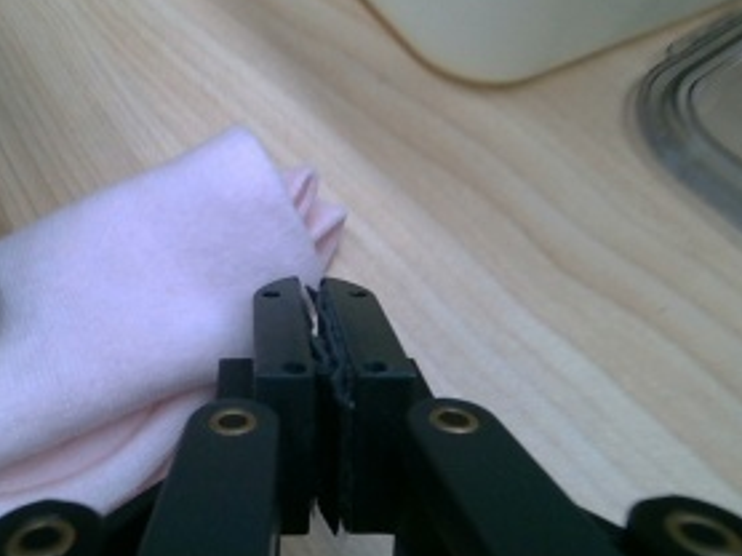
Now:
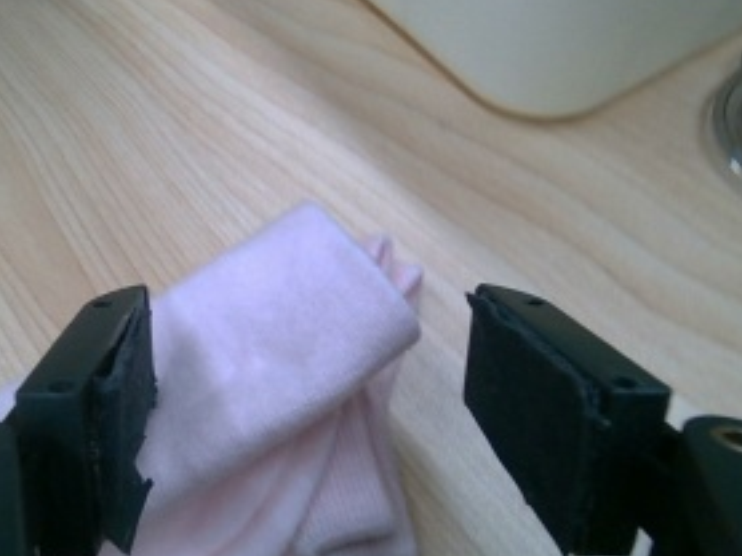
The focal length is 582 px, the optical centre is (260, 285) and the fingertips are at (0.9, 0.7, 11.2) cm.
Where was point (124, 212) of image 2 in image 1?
[41, 126]
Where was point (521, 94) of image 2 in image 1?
[460, 54]
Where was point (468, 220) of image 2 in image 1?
[396, 170]
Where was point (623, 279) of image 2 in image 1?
[539, 240]
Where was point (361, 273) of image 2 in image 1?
[278, 210]
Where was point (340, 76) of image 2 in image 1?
[284, 20]
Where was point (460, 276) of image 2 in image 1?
[382, 222]
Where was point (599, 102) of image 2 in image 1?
[532, 73]
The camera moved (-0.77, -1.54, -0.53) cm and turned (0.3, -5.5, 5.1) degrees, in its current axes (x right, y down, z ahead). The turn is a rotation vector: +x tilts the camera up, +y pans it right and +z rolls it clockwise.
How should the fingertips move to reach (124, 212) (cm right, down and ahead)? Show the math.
Same point in image 1: (41, 126)
Lens distortion: small
Without the rotation = (41, 126) rotated by (-0.3, 5.5, -5.1) degrees = (90, 151)
Parallax in y = 151 - 212 = -61 px
Pixels from centre = 151 - 285 = -134 px
Depth = (focal length * move down - pixels from centre * move ahead) / parallax = (582 * (-1.54) - (-134) * (-0.53)) / (-61) = (-896.28 - 71.02) / (-61) = -967.3 / (-61) = 15.9 cm
Right of the camera = (x - centre x) * depth / focal length = (124 - 260) * 15.9 / 582 = -3.7 cm
Down from the camera = (y - centre y) * depth / focal length = (212 - 285) * 15.9 / 582 = -2.0 cm
Offset = (right, down, depth) - fingertips = (-3.7, -2.0, 15.9) - (0.9, 0.7, 11.2) = (-4.6, -2.7, 4.7) cm
Between the fingers? no
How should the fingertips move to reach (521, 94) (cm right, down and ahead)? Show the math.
Same point in image 1: (460, 54)
Lens distortion: small
Without the rotation = (460, 54) rotated by (-0.3, 5.5, -5.1) degrees = (502, 29)
Parallax in y = 29 - 94 = -65 px
Pixels from centre = 29 - 285 = -256 px
Depth = (focal length * move down - pixels from centre * move ahead) / parallax = (582 * (-1.54) - (-256) * (-0.53)) / (-65) = (-896.28 - 135.68) / (-65) = -1031.96 / (-65) = 15.9 cm
Right of the camera = (x - centre x) * depth / focal length = (521 - 260) * 15.9 / 582 = 7.1 cm
Down from the camera = (y - centre y) * depth / focal length = (94 - 285) * 15.9 / 582 = -5.2 cm
Offset = (right, down, depth) - fingertips = (7.1, -5.2, 15.9) - (0.9, 0.7, 11.2) = (6.2, -5.9, 4.7) cm
Between the fingers? no
